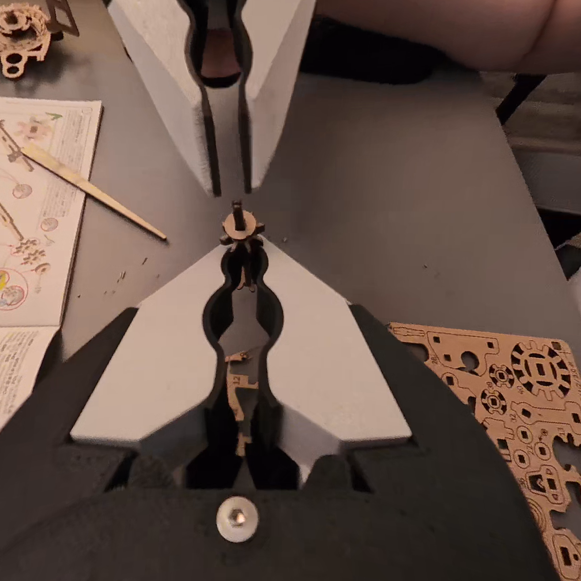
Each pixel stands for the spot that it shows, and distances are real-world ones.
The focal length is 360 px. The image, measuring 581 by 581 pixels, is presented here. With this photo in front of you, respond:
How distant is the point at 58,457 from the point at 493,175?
294 millimetres

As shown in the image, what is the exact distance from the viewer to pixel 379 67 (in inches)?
10.74

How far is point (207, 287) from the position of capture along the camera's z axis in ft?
0.33

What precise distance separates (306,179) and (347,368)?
172 millimetres

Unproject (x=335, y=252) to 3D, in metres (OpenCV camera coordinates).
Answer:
(0.024, -0.023, 0.210)

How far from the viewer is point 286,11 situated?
10.2cm

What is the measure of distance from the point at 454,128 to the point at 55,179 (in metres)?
0.28

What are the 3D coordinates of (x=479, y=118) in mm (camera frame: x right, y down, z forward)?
(143, -134, 287)

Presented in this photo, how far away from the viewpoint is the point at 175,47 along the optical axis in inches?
3.82

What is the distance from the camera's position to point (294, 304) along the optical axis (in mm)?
98

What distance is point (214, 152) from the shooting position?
0.10m

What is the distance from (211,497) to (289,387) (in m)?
0.03

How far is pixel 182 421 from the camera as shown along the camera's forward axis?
67 millimetres

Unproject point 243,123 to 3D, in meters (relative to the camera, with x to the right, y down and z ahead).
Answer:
(-0.014, -0.049, 0.101)

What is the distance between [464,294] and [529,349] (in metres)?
0.04

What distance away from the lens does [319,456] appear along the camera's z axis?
0.228 ft

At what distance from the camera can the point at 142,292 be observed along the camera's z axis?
0.17 m
